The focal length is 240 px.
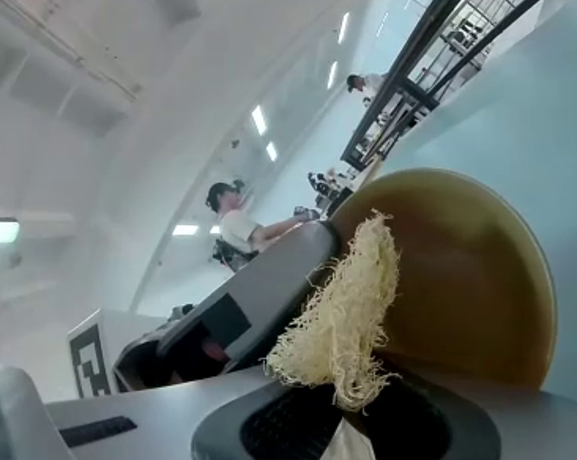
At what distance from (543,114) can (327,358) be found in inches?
14.90

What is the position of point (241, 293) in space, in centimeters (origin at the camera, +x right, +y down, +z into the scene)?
(-2.4, 3.1, 11.9)

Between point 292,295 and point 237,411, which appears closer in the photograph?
point 237,411

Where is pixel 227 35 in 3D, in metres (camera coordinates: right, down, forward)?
(-0.871, -2.352, 2.527)

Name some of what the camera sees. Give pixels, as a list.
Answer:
- brown bowl (478, 287)

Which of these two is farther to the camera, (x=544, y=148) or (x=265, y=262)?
(x=544, y=148)

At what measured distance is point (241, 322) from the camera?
11.5 cm

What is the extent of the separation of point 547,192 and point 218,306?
0.28 meters

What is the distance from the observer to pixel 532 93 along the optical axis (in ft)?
0.70

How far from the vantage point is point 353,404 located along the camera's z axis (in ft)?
0.25

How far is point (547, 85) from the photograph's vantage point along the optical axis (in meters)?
0.18

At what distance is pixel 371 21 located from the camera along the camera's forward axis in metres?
4.25

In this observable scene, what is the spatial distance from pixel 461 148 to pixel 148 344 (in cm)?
53.5

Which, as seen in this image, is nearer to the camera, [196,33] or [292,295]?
[292,295]

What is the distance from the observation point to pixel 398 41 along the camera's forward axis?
4294 mm

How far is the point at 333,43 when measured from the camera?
4.58 meters

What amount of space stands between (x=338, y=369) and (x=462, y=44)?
4.64 metres

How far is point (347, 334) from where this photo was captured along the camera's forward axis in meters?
0.08
